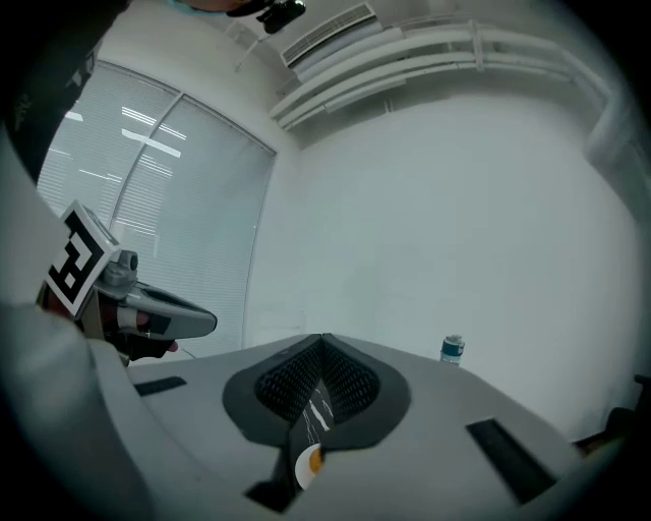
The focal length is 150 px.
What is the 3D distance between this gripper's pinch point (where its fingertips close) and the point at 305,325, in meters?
1.132

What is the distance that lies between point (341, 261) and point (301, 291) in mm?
416

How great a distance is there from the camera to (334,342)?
0.294ft

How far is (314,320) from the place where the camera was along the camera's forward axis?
1.089 metres

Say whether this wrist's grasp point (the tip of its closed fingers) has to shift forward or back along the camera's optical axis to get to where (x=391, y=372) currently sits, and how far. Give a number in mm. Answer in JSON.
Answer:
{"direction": "back", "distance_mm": 50}

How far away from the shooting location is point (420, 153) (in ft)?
2.759

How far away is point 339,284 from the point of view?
1.034m

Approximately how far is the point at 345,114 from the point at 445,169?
1319 mm

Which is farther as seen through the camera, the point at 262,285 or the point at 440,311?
the point at 262,285

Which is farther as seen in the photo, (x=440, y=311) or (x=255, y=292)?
(x=255, y=292)

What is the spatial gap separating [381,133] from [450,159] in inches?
24.04

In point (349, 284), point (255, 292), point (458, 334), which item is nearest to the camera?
point (458, 334)

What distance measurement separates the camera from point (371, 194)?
1010 millimetres

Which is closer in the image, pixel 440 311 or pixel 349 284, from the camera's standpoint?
pixel 440 311

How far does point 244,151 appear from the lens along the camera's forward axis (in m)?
1.162

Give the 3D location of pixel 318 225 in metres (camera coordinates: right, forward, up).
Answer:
(-0.052, 1.226, 0.261)

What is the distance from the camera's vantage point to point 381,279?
0.880m

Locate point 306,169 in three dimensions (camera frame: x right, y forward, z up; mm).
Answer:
(-195, 1472, 921)

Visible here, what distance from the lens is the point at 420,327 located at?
70.6 cm

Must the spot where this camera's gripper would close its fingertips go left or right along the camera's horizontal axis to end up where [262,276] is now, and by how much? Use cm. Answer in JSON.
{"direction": "left", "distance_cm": 53.2}

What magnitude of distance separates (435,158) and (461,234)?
54.2 centimetres

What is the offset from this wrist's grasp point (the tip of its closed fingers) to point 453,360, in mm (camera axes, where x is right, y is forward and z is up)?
(394, 226, -260)

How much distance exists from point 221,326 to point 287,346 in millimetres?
1354

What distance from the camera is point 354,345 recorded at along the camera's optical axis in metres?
0.085

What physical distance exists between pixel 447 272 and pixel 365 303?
0.496 metres

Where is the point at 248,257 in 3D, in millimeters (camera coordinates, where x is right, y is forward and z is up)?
(-663, 1249, -4)

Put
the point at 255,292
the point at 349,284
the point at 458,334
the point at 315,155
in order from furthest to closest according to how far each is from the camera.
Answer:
the point at 315,155, the point at 255,292, the point at 349,284, the point at 458,334
